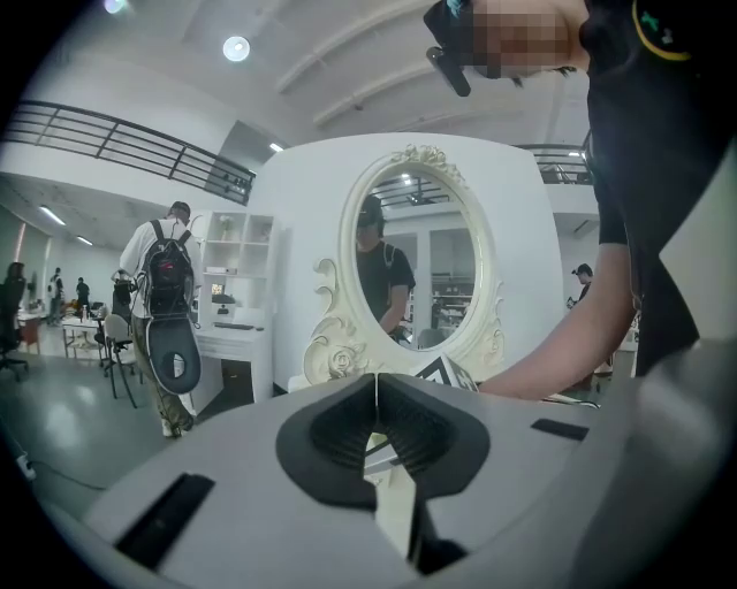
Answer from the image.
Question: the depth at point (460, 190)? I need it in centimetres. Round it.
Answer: 53 centimetres, roughly.

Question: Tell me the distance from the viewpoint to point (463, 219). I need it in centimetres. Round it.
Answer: The depth is 60 centimetres.

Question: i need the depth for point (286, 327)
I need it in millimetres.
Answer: Looks like 1530 millimetres.

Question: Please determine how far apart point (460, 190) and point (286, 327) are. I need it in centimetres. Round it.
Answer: Just about 165 centimetres.

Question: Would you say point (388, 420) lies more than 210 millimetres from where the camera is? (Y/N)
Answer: N

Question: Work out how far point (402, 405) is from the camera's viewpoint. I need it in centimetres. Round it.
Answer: Point (402, 405) sits about 8 centimetres away.

